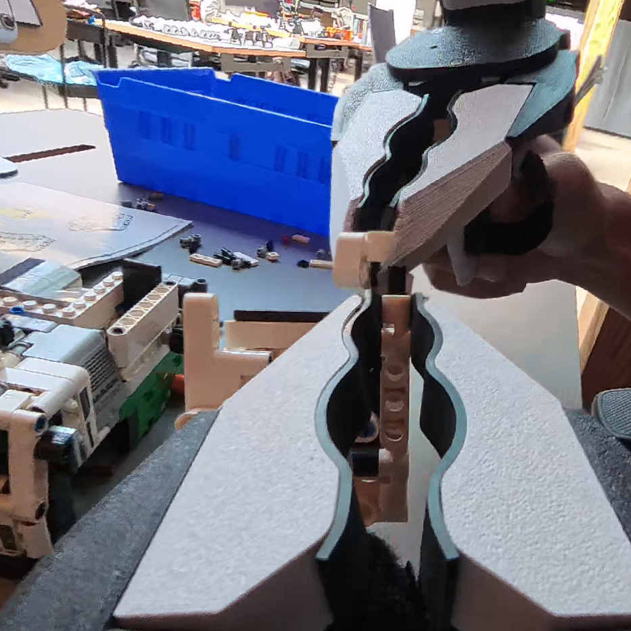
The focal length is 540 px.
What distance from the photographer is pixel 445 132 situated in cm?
22.7

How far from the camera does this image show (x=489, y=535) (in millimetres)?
68

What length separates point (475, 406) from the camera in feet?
0.30

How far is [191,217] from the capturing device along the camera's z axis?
0.55 metres

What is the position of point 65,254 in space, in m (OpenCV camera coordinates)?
(-0.168, -0.039, 0.418)

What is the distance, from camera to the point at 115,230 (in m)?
0.49

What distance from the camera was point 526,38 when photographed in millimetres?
216

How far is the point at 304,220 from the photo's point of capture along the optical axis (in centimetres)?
55.5

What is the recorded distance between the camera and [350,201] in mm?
170

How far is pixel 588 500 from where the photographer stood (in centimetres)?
7.2
